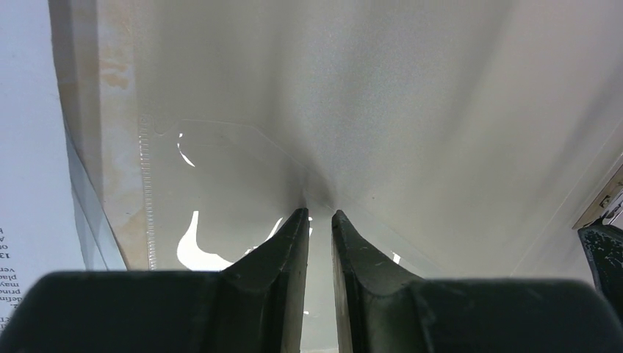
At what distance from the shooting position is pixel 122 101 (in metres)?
0.106

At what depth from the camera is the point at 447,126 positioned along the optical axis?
14.4 cm

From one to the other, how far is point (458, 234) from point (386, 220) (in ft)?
0.176

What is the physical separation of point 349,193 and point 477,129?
0.068 metres

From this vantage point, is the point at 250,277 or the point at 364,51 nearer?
the point at 250,277

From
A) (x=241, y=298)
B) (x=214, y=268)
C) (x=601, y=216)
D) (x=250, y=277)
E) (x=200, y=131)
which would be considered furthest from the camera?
(x=601, y=216)

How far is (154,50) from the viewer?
0.331 feet

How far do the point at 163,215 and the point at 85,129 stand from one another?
0.145ft

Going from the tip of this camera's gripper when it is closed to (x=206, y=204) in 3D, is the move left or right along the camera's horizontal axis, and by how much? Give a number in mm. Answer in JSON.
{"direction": "left", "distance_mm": 47}

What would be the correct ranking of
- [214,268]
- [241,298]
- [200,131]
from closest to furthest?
[241,298]
[200,131]
[214,268]

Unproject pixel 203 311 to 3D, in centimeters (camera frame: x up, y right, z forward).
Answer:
(-1.3, -1.1, 3.1)

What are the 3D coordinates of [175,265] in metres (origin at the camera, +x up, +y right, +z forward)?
(-0.042, -0.066, 0.149)

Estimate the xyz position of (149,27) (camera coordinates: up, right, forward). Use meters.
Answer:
(0.046, -0.052, 0.097)

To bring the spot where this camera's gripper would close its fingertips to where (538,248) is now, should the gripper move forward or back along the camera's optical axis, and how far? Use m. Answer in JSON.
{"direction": "forward", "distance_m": 0.069}

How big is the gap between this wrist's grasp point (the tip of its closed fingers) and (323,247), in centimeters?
2.5

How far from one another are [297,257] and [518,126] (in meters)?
0.130

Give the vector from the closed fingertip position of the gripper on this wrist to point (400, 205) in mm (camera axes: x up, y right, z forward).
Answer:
(4, 43, 14)

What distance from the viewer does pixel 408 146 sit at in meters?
0.145

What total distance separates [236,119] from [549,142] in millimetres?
160

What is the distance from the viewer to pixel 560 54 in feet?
0.455

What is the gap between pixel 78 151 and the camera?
11.1 cm

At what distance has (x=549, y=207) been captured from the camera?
0.645 ft

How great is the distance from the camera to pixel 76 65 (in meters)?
0.098

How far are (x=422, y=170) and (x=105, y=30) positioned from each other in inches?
5.39

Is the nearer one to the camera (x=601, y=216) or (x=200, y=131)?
(x=200, y=131)

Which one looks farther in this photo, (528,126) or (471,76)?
(528,126)

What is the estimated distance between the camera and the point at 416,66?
4.93 inches
